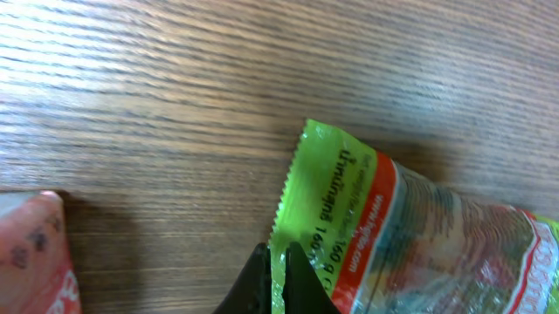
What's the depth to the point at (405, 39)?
~4.2 in
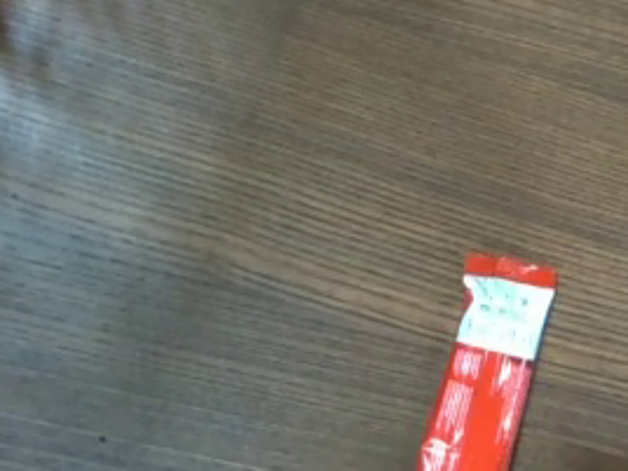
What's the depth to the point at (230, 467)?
~9.9 in
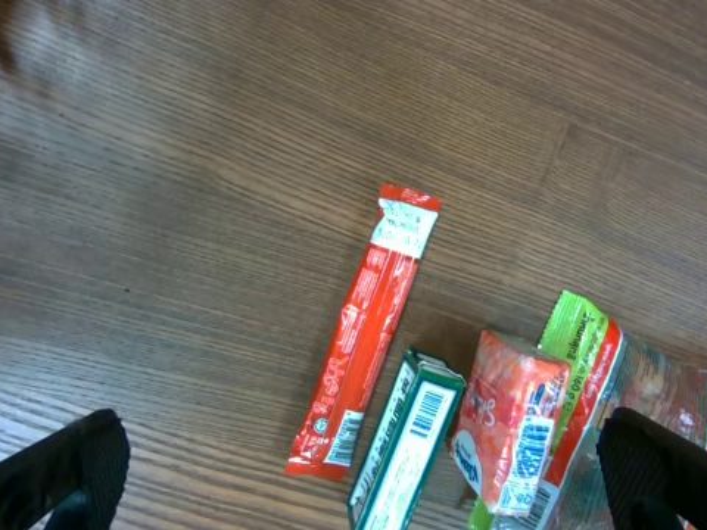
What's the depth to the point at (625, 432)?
~3.4 in
